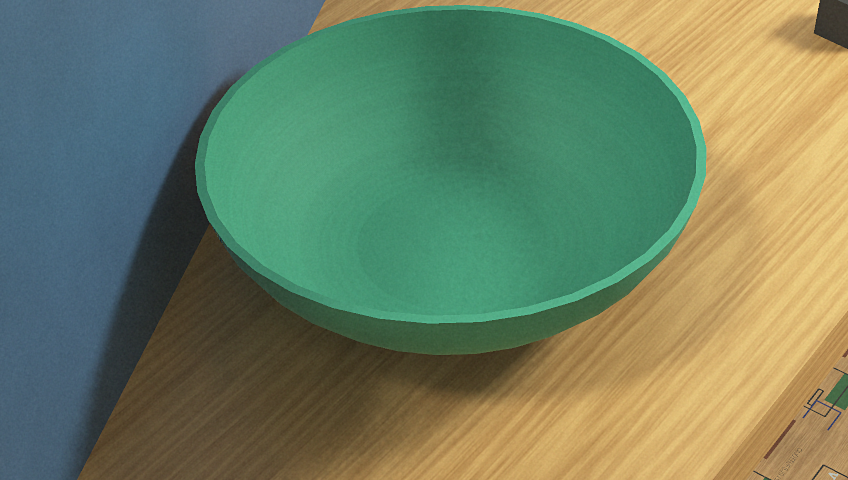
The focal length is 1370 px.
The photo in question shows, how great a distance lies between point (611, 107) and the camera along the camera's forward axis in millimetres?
468

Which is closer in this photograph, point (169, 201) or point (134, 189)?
point (134, 189)

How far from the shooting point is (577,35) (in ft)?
1.550

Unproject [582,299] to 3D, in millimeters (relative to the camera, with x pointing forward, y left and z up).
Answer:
(374, -43, -16)

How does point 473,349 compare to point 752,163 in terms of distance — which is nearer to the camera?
point 473,349

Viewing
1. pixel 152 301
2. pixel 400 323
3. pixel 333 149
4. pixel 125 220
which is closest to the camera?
pixel 400 323

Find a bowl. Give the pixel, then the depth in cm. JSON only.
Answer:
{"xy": [451, 176], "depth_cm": 48.1}

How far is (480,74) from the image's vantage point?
1.607 feet

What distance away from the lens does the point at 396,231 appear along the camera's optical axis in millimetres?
460

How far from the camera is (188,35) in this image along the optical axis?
432 millimetres

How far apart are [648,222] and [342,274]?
0.100 meters

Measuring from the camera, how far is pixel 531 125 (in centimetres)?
48.4

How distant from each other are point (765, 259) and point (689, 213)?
64 mm

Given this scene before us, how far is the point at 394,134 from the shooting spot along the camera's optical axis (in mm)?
488

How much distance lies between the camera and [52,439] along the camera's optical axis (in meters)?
0.373

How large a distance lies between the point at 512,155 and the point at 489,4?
4.36 inches

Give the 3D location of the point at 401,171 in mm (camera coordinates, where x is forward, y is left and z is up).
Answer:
(483, 8, 24)

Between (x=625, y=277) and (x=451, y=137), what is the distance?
0.128m
